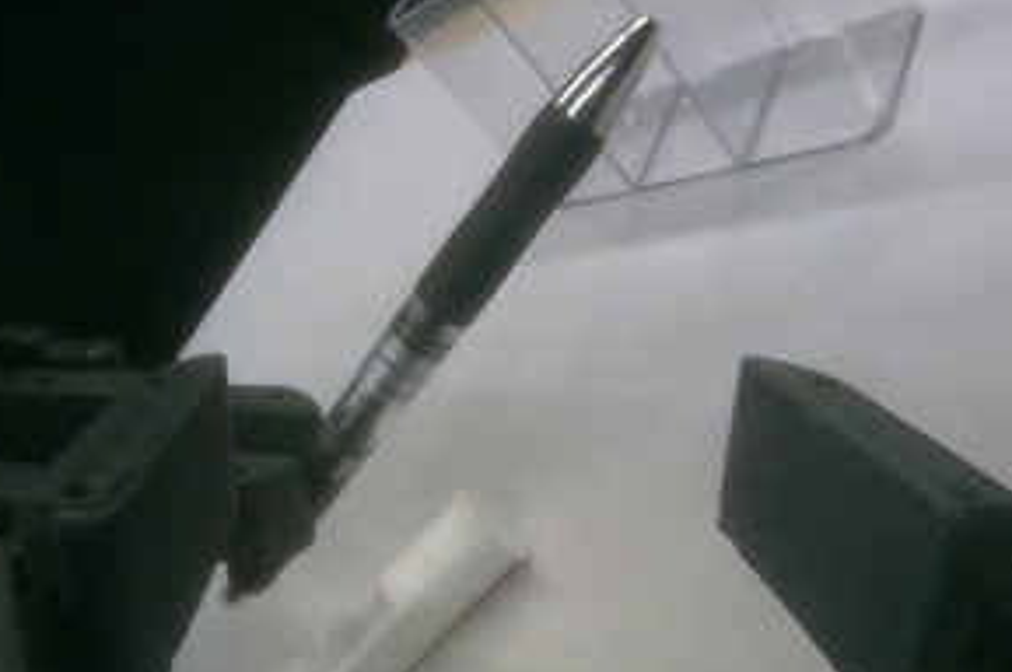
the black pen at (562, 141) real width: 1.1 cm.
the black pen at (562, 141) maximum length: 10.0 cm.
